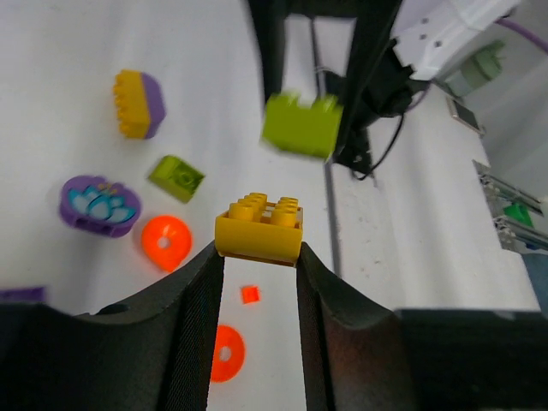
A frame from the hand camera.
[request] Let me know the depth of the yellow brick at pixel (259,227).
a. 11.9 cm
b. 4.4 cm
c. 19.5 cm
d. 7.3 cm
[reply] a.
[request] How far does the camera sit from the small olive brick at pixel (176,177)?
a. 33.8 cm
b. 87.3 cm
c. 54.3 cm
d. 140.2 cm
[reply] a.
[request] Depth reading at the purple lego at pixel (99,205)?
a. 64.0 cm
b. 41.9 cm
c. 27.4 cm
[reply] c.
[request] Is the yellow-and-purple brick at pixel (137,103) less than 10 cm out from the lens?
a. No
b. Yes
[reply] a.
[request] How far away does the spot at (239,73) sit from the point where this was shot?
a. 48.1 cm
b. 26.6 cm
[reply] a.
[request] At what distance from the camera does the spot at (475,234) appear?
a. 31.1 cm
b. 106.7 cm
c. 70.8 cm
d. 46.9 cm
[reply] c.
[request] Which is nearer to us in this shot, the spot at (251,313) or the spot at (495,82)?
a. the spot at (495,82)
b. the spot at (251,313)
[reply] b.
